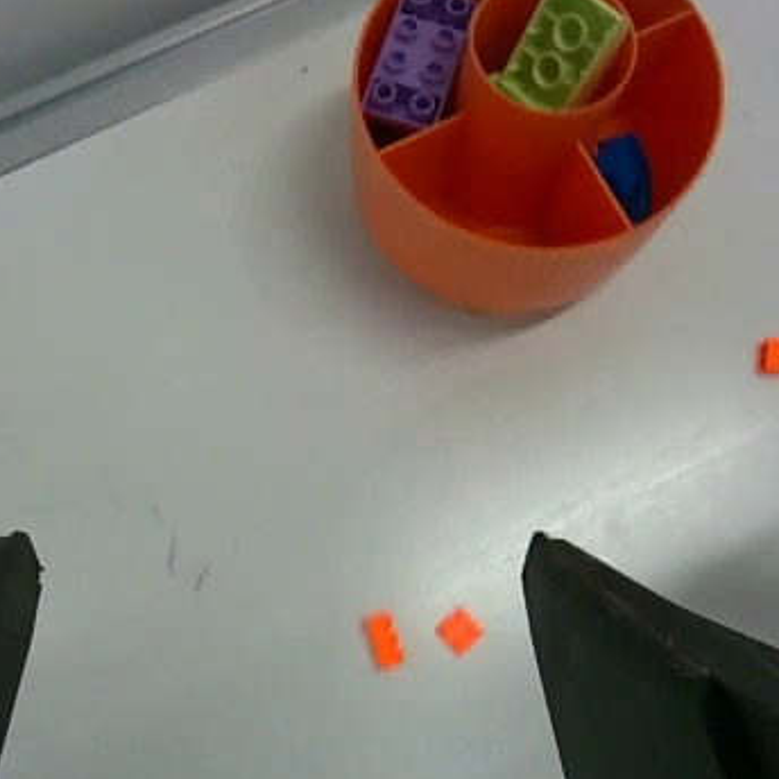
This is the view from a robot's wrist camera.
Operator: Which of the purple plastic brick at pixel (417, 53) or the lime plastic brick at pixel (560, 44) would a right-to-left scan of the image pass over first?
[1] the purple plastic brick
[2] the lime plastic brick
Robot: 2
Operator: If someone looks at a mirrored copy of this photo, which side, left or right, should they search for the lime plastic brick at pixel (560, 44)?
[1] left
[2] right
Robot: 1
